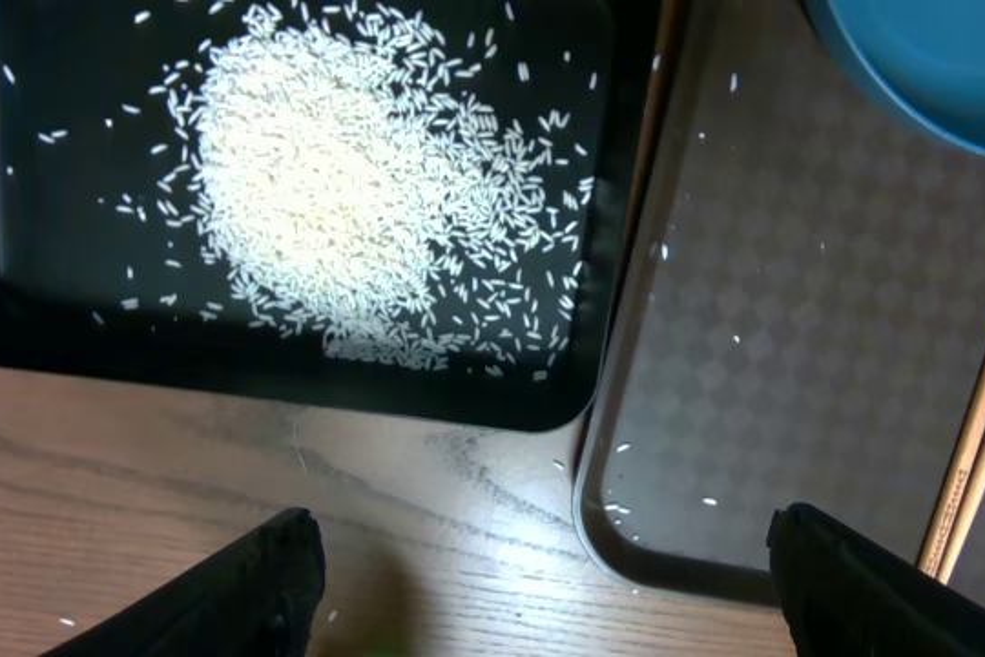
**Question:** Would a move to the left bring the gripper in line with the black tray located at [46, 249]?
Options: No | Yes
**Answer:** Yes

**Question:** Teleop check — nudging the hand 11 cm forward, would it still be short of the black tray located at [46, 249]?
Options: No | Yes
**Answer:** Yes

